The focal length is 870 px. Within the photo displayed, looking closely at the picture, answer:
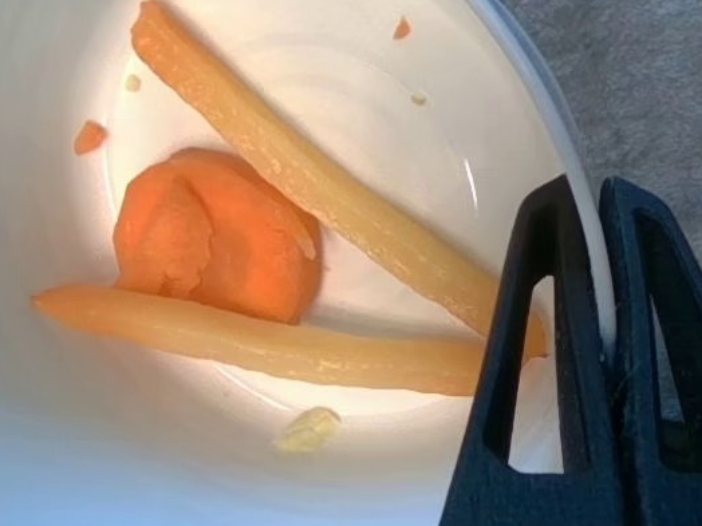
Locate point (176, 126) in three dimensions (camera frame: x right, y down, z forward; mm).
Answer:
(-31, -25, 166)

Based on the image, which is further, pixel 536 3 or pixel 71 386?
pixel 536 3

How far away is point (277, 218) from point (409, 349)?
3.3 centimetres

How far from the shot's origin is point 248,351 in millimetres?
158

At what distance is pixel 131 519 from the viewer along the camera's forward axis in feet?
0.52

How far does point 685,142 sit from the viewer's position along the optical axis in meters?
0.69

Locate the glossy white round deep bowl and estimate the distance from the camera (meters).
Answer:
(0, 446), 0.164 meters

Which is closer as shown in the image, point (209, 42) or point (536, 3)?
point (209, 42)

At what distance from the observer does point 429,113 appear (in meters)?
0.14

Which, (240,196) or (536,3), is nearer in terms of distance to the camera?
(240,196)

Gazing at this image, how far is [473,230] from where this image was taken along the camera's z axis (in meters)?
0.14

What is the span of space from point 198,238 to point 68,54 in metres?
0.04

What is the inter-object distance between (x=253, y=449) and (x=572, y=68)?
57.6 cm

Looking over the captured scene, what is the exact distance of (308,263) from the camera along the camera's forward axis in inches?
6.23

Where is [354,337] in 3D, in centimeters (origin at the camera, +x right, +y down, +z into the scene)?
(0.1, 1.3, 15.5)

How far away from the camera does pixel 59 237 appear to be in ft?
0.56

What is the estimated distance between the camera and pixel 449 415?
0.533ft
